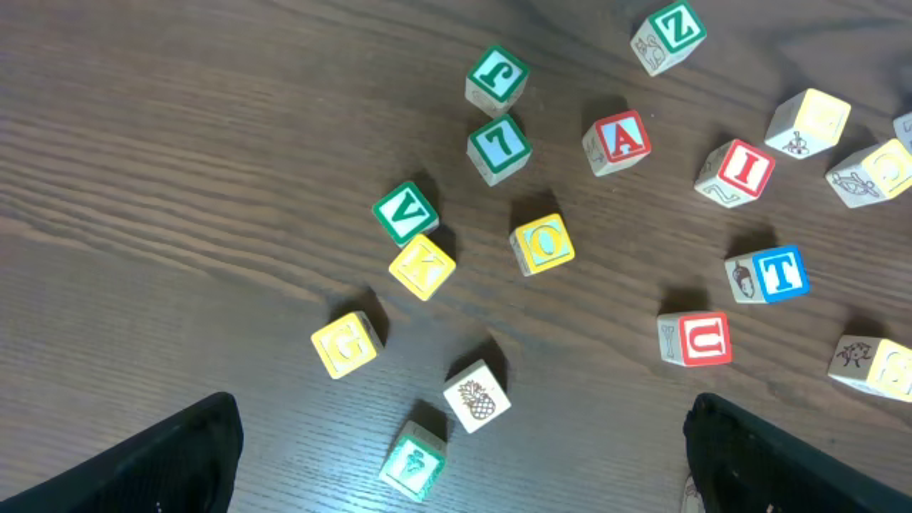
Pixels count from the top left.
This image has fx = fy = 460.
If the yellow cube seen at <422, 265> were picked up and set down at the red-framed cube seen at <616, 140>, it would have traveled across the image to the right.
the on-screen vertical direction for getting the red-framed cube seen at <616, 140> to the yellow cube seen at <422, 265> is down
